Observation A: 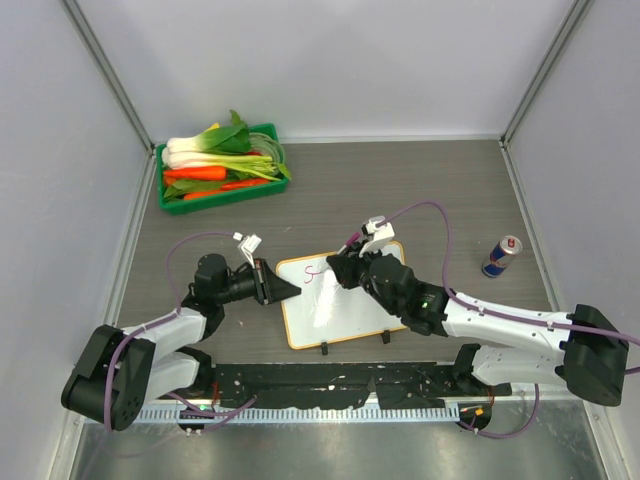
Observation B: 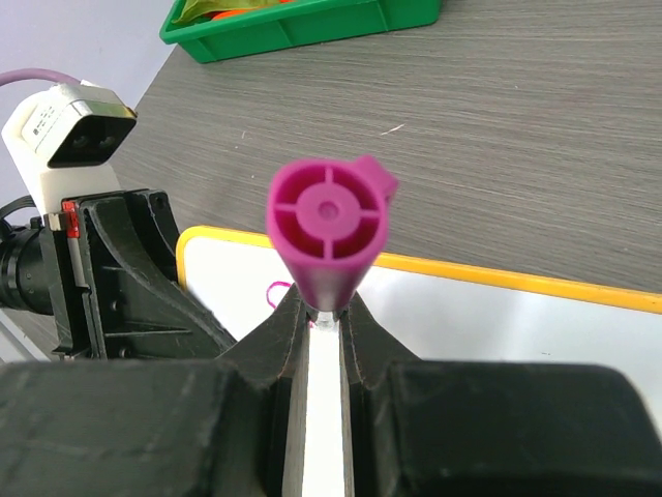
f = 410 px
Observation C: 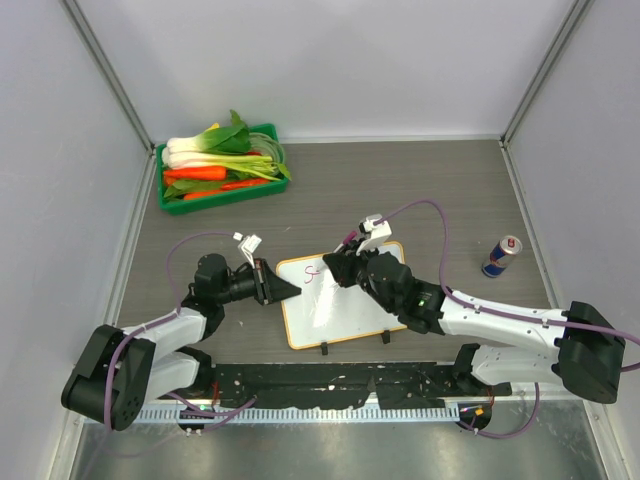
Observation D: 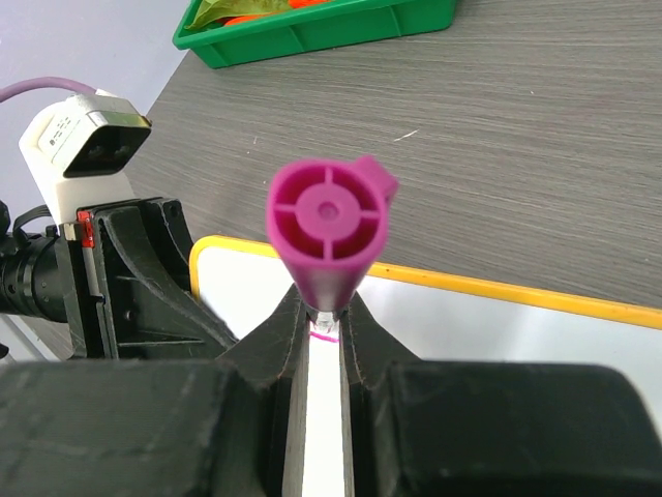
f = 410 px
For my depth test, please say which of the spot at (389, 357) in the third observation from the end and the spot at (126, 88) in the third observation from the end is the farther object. the spot at (126, 88) in the third observation from the end
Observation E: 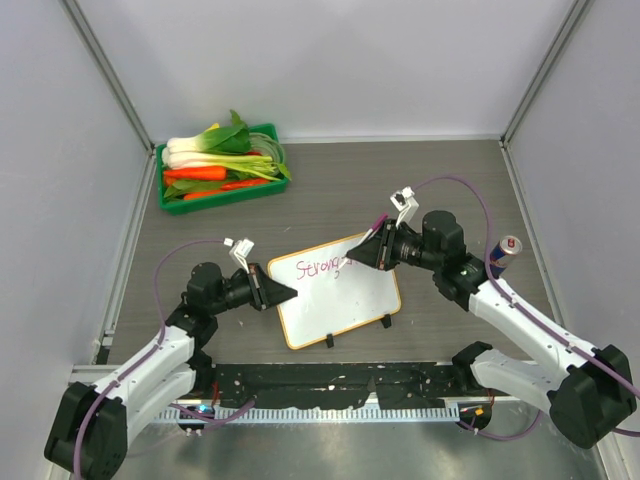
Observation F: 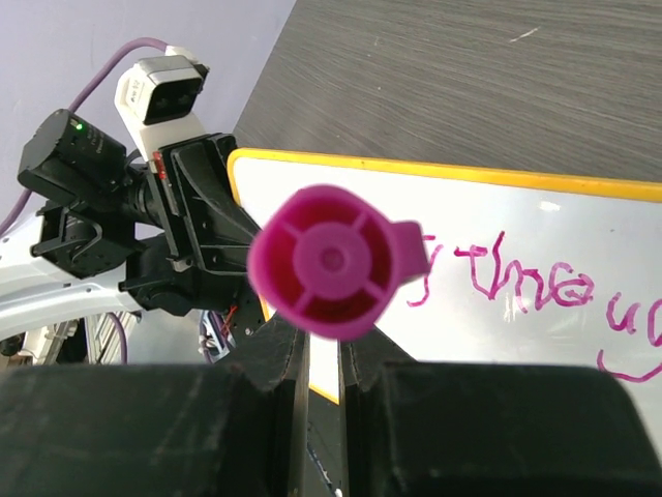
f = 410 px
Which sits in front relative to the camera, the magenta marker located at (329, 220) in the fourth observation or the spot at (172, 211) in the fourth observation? the magenta marker located at (329, 220) in the fourth observation
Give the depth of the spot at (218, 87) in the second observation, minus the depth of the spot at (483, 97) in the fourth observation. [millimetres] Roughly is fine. 165 millimetres
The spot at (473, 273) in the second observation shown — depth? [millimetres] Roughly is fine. around 161 millimetres
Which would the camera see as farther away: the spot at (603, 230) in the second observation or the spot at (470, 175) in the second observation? the spot at (470, 175) in the second observation
